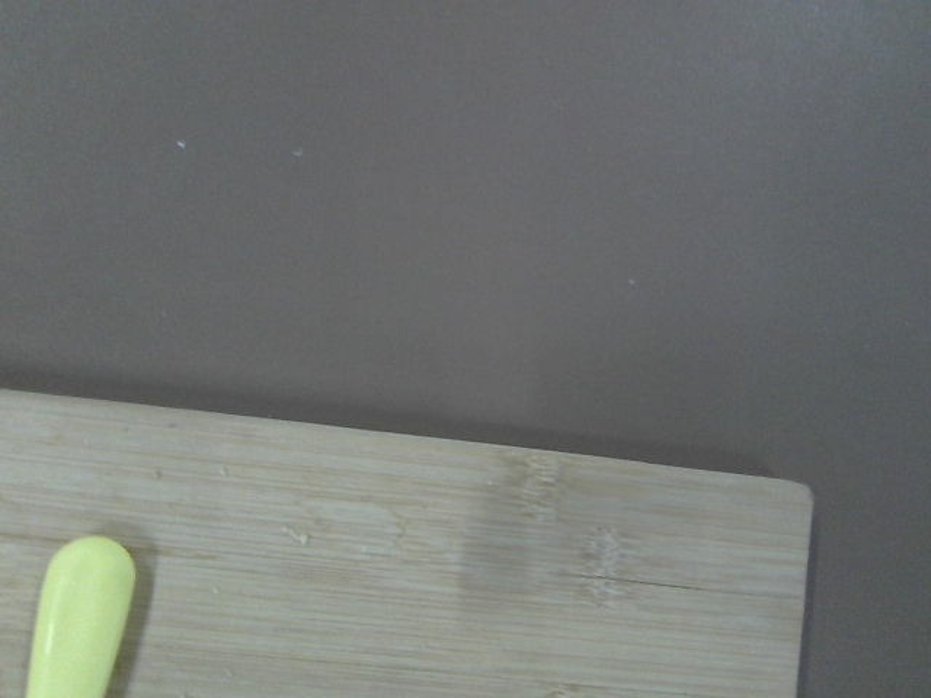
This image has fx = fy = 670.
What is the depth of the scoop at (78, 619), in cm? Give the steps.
Actual span ≈ 2.1 cm
Edges: (39, 612), (123, 628)
Apparent span = √((123 − 39)² + (628 − 612)²) = 86 px
Distance from the camera = focal length × actual span / apparent span = 670 × 2.1 / 86 = 16.4 cm
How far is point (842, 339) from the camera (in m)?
0.228
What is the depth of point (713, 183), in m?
0.226
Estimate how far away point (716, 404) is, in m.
0.221
